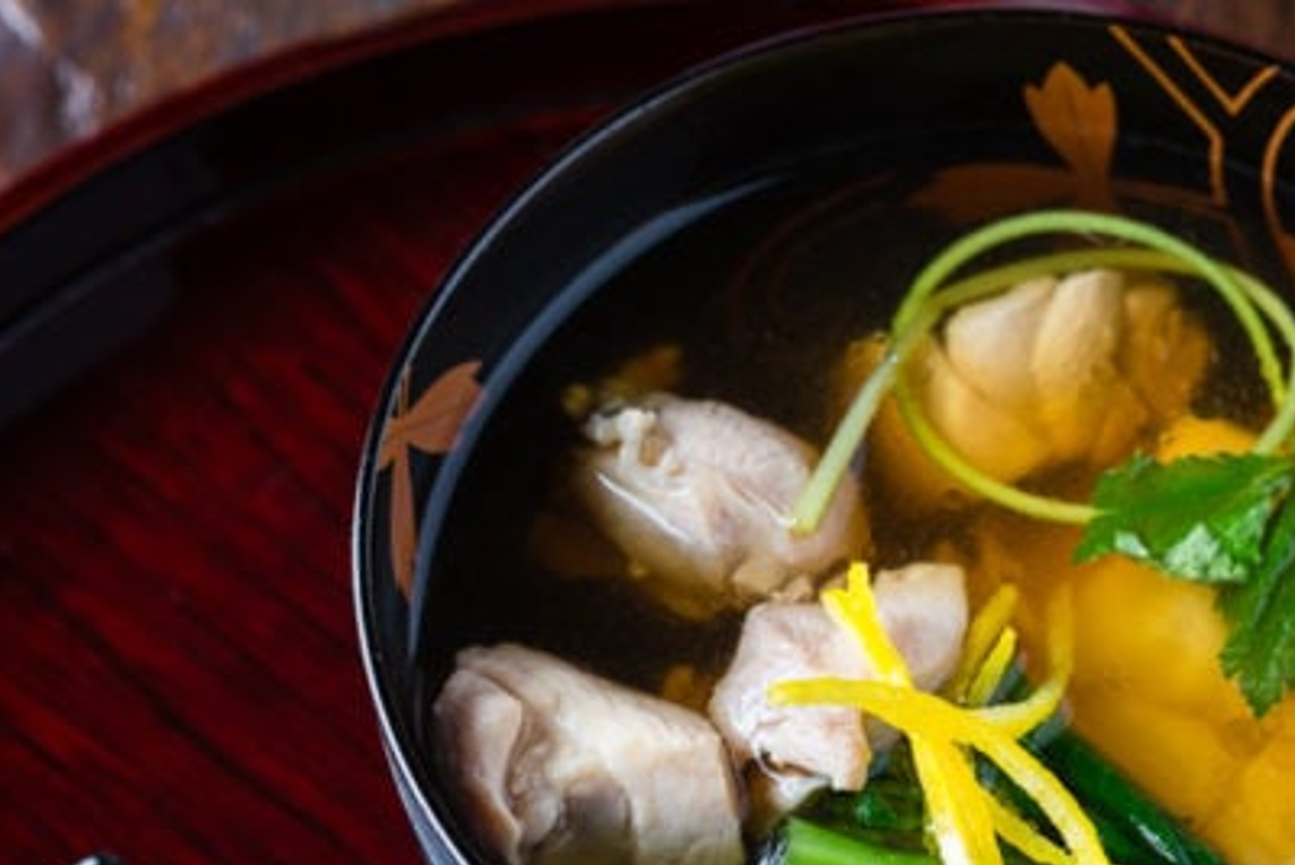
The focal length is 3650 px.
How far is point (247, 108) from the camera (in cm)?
37.9
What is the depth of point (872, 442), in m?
0.346
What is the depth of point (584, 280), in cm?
34.8
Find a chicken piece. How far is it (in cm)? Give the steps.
Pixel: (1047, 380)
Edges: (875, 451), (1193, 319)
Span in pixels = sqrt((1193 - 875)**2 + (451 - 319)**2) = 344 px
Actual span ~ 3.3 cm
Depth = focal length * actual span / span in pixels = 3650 * 3.3 / 344 = 35.0 cm
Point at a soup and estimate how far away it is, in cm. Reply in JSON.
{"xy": [1005, 646], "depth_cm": 32.7}
